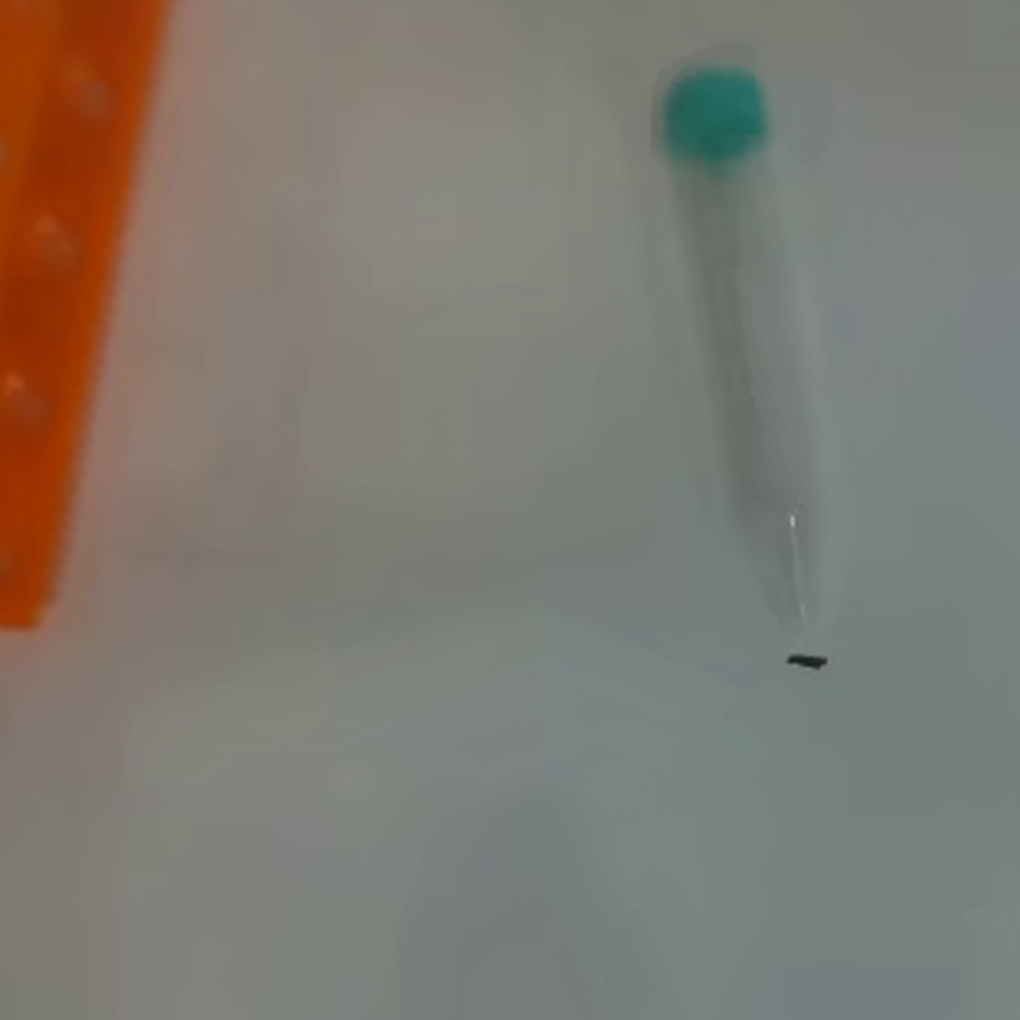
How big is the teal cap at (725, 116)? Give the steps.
True size ≈ 2.2 cm
Edges: (665, 116), (766, 116)
Apparent size = 766 − 665 = 101 px
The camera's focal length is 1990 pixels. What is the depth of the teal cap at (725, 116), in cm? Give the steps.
Distance = focal length × true size / apparent size = 1990 × 2.2 / 101 = 43.3 cm
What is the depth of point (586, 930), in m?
0.40
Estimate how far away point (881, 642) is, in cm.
41.1
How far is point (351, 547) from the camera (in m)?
0.42
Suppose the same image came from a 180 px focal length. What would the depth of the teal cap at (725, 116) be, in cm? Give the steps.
Distance = focal length × true size / apparent size = 180 × 2.2 / 101 = 3.9 cm
